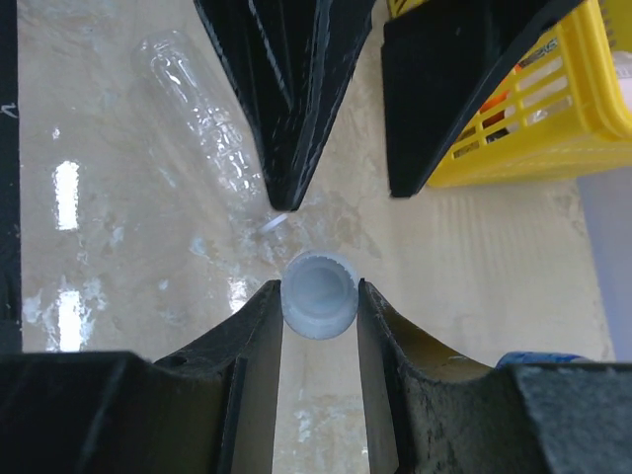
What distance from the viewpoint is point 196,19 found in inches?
16.01

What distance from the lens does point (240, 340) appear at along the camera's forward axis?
3.48 inches

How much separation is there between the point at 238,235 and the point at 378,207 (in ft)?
0.540

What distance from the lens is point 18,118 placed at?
0.332 metres

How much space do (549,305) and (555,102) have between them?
32.7 cm

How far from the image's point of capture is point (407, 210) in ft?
1.522

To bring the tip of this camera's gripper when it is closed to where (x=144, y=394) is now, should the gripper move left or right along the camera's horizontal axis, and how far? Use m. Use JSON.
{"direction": "left", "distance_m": 0.016}

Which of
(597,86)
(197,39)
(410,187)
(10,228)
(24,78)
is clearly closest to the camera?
(410,187)

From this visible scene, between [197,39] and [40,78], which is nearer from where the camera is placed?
[40,78]

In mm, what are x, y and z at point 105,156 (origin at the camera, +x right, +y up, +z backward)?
(-200, 79, -352)

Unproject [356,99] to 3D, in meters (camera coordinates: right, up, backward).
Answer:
(0.040, 0.172, -0.465)

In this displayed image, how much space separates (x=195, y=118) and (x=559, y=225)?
0.509 m

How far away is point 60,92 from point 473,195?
1.536ft

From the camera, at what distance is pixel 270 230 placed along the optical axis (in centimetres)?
39.8

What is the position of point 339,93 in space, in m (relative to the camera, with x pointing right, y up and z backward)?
(0.004, 0.041, -0.106)

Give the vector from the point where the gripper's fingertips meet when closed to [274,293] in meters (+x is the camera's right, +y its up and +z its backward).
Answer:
(-0.015, 0.001, 0.020)

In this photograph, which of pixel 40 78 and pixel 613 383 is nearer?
pixel 613 383

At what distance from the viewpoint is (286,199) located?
12.9 cm

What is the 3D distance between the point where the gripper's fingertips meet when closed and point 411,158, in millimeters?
67

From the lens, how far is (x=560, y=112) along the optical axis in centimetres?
28.1

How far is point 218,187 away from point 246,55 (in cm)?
28.8

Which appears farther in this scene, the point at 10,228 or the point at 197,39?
the point at 197,39

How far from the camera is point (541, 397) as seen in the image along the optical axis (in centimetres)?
3.2

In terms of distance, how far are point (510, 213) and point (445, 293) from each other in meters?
0.158

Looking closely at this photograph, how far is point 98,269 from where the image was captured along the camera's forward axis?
335mm

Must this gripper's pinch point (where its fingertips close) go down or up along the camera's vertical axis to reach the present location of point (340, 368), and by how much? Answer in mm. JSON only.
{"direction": "down", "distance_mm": 112}

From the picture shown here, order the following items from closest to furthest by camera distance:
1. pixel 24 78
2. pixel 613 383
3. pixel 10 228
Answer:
pixel 613 383, pixel 10 228, pixel 24 78
